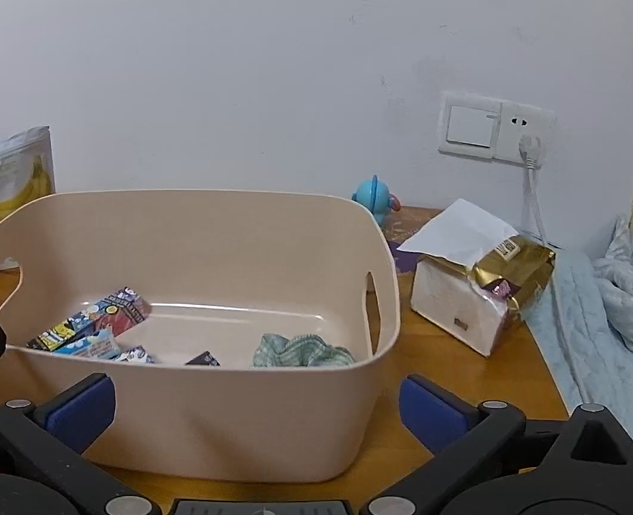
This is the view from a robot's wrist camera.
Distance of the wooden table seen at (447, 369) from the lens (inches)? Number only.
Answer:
14.3
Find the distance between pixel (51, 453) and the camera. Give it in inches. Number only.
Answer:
2.5
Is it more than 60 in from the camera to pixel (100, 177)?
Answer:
no
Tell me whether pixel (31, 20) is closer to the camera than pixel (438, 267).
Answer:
no
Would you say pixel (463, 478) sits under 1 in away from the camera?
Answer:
no
